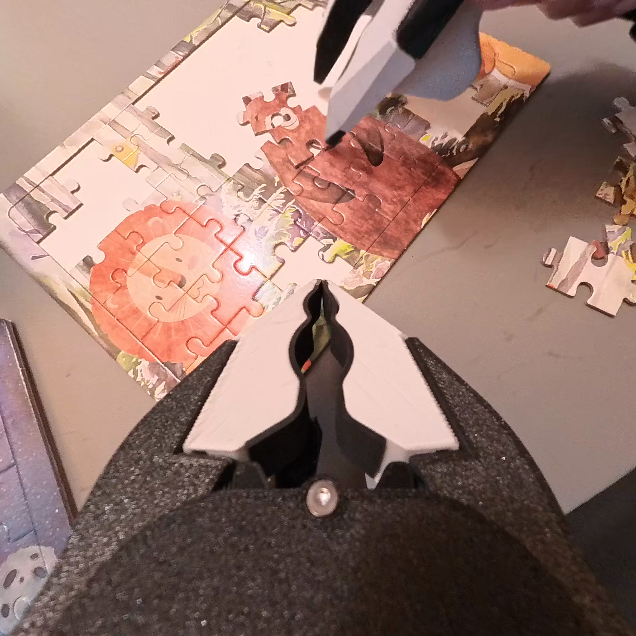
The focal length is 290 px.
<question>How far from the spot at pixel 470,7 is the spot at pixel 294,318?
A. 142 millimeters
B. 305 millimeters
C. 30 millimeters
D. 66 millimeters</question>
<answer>A</answer>
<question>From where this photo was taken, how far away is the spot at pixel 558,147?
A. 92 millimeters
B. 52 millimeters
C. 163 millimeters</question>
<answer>C</answer>
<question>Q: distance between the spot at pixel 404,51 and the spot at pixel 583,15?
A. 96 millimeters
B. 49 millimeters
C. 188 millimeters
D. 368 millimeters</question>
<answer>A</answer>
